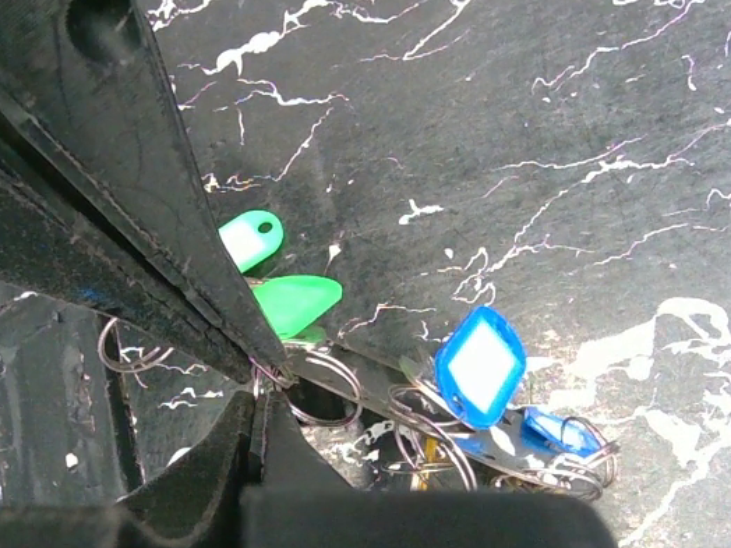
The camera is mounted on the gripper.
Operator: Which image direction, left or right, takes a centred tool toward the green key tag at (251, 232)?
Robot: left
Operator: In a pixel editor, which arrow, left or right, would you hold to drag a marker placed on the green key tag at (251, 232) over to the blue tag at (481, 354)?
Robot: right
Operator: If an editor dragged the two together until they overlapped, respecting occlusion by depth, which of the green key tag at (251, 232) or the blue tag at (481, 354) would get covered?
Robot: the green key tag
Operator: Scanning this image left to right, as in English, would you reach the blue tag at (481, 354) before or after the centre?
Robot: after
